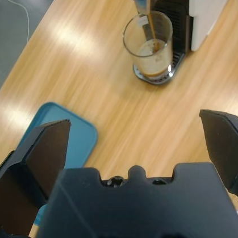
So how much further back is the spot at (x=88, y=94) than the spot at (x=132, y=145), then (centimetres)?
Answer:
Around 6.2 cm deeper.
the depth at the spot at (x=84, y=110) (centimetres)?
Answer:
38.3 cm or so.
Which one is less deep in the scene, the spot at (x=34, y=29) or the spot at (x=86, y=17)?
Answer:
I'd say the spot at (x=86, y=17).
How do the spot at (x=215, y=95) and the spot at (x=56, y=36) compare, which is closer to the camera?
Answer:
The spot at (x=215, y=95) is closer to the camera.
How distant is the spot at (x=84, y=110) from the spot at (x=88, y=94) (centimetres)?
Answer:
My estimate is 3.8 cm.
